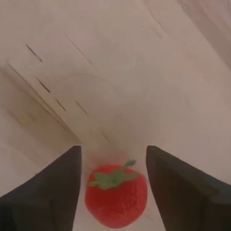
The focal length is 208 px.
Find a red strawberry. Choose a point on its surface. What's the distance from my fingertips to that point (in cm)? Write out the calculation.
Where the fingertips would meet: pixel (116, 151), depth ≈ 10.9 cm
Red strawberry: pixel (117, 192), depth ≈ 11.2 cm
Ahead = object depth - fingertip depth = 11.2 - 10.9 = 0.3 cm
Right of the fingertips ≈ 0.1 cm
Down from the fingertips ≈ 2.3 cm
Distance = √(ahead² + right² + down²) = √(0.3² + 0.1² + 2.3²) = 2.3 cm
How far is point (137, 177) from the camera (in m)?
0.119
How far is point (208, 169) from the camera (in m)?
0.159
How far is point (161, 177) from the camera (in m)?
0.087
